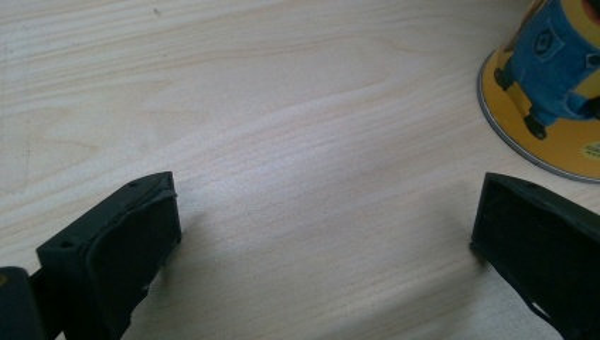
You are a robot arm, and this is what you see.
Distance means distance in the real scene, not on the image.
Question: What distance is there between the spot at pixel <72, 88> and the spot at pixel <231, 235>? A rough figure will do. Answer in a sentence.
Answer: The direct distance between the spot at pixel <72, 88> and the spot at pixel <231, 235> works out to 9 centimeters.

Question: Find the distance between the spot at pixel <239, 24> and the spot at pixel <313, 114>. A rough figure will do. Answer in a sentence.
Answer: Taking depth into account, the spot at pixel <239, 24> and the spot at pixel <313, 114> are 6 centimeters apart.

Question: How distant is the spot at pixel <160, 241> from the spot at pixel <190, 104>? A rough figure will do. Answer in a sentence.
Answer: As the crow flies, the spot at pixel <190, 104> to the spot at pixel <160, 241> is 6 centimeters.

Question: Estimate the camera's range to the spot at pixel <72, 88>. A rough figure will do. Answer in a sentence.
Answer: The distance from the camera to the spot at pixel <72, 88> is 12 centimeters.

